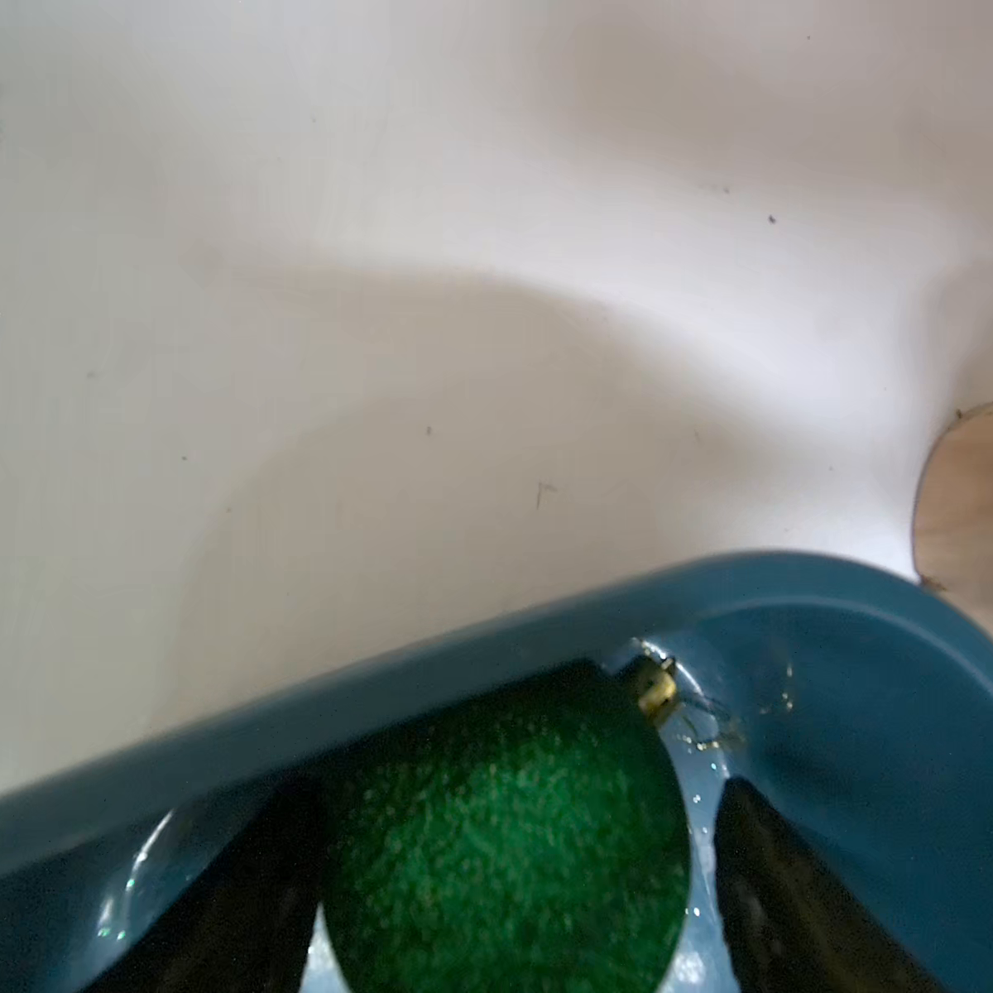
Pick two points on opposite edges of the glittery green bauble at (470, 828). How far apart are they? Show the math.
Actual size ≈ 5.4 cm
Edge pixels: (336, 828), (686, 828)
Apparent size = 686 − 336 = 350 px
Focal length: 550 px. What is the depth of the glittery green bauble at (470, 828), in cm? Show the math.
Depth = focal length × actual size ÷ apparent size = 550 × 5.4 ÷ 350 = 8.5 cm
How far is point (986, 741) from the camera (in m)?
0.079
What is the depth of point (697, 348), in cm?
13.3
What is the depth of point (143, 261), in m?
0.107
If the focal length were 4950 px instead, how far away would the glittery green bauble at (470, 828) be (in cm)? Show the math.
Depth = focal length × actual size ÷ apparent size = 4950 × 5.4 ÷ 350 = 76.4 cm
